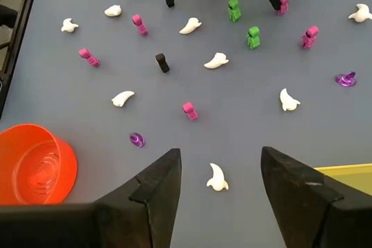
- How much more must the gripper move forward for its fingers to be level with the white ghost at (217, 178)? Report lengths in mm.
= 128
